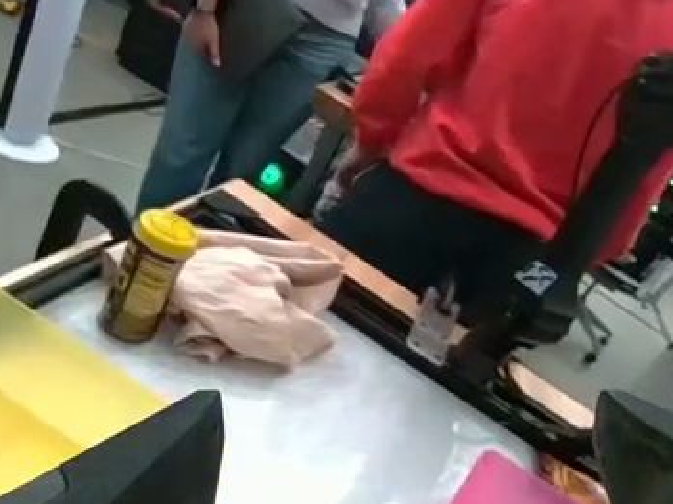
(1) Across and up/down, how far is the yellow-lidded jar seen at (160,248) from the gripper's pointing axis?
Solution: In gripper coordinates, pointing the fingers straight at the yellow-lidded jar seen at (160,248) calls for a shift of 6.4 in left and 2.3 in down.
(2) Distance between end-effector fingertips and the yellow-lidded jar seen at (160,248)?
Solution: Right now, the yellow-lidded jar seen at (160,248) is 15.8 in from the gripper tips.
